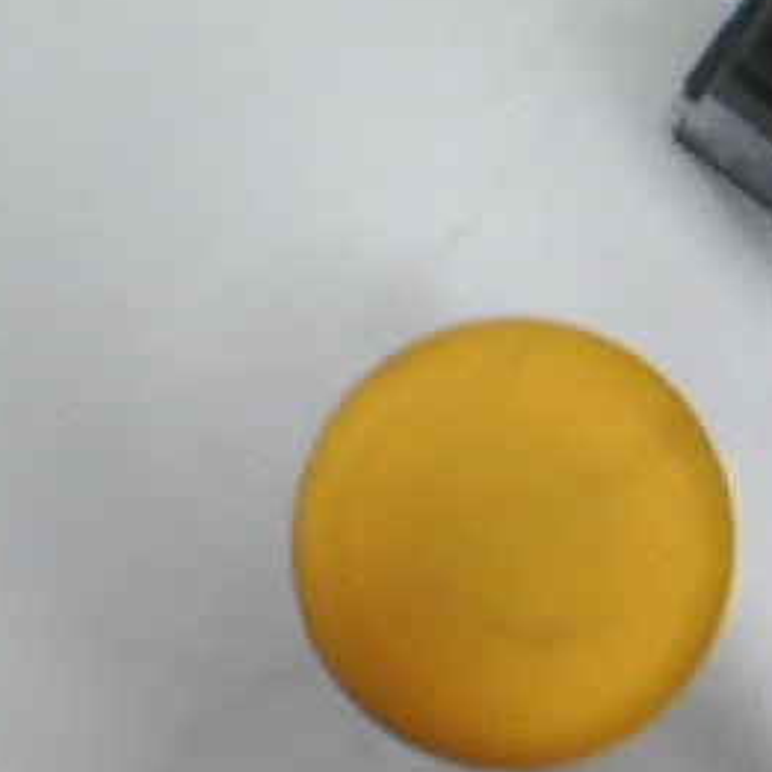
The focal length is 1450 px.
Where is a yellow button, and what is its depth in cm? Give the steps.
Location: (513, 516)
Edge pixels: (513, 320), (513, 764)
Size in pixels = 764 − 320 = 444 px
Actual size ≈ 3.8 cm
Depth = focal length × actual size / size in pixels = 1450 × 3.8 / 444 = 12.4 cm
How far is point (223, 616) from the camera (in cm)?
19.5
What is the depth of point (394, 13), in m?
0.190
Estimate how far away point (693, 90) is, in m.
0.177
